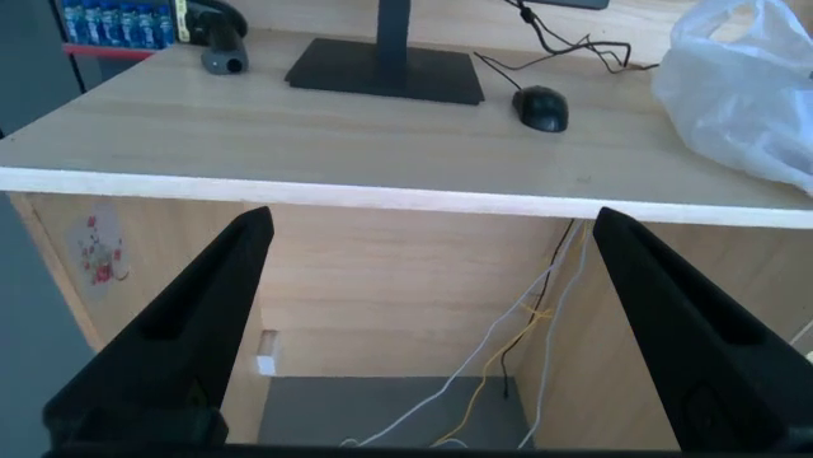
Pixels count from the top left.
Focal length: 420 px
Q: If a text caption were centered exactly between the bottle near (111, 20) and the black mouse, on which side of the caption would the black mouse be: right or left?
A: right
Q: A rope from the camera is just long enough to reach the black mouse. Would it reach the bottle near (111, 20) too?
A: no
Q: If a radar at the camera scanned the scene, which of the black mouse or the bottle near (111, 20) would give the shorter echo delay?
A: the black mouse
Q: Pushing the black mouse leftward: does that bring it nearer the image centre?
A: yes
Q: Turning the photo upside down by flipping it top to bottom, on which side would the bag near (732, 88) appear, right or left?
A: right
